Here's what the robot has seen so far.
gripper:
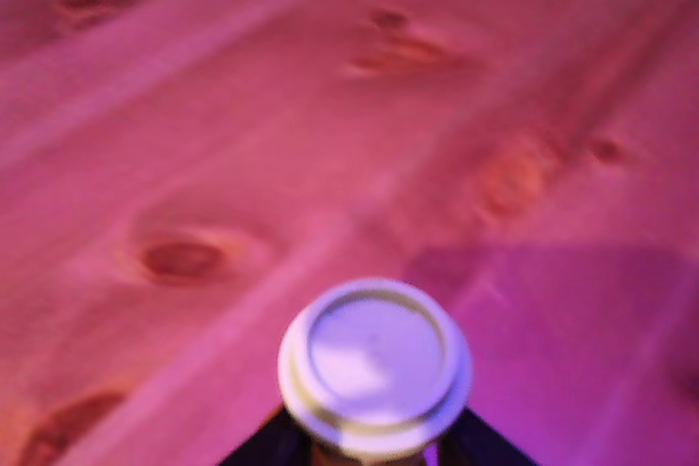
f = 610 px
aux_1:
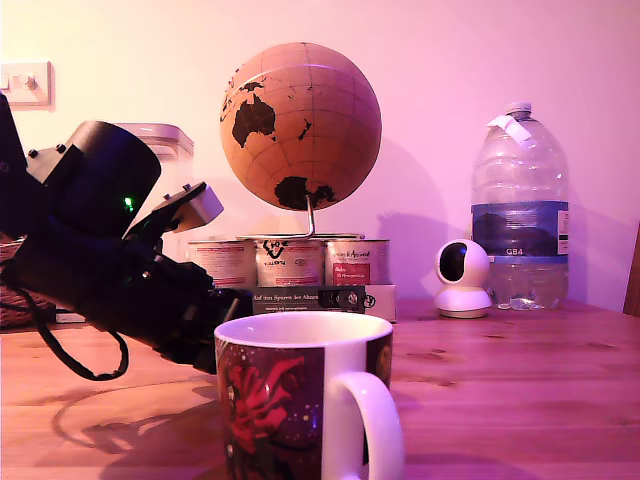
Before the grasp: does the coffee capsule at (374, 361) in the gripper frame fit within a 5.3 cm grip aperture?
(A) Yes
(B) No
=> A
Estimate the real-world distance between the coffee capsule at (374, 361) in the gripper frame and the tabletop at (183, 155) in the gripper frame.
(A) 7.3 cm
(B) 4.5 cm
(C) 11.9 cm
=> C
